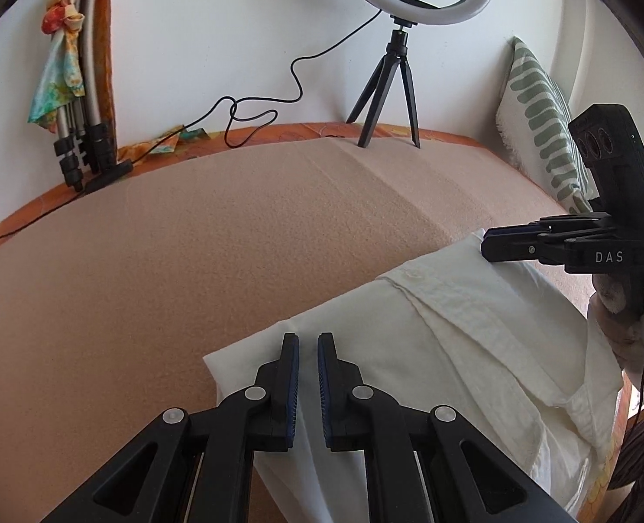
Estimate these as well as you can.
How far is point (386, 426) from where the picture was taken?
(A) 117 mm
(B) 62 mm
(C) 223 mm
B
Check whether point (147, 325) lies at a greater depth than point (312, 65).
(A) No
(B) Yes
A
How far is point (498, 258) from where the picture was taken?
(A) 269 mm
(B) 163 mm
B
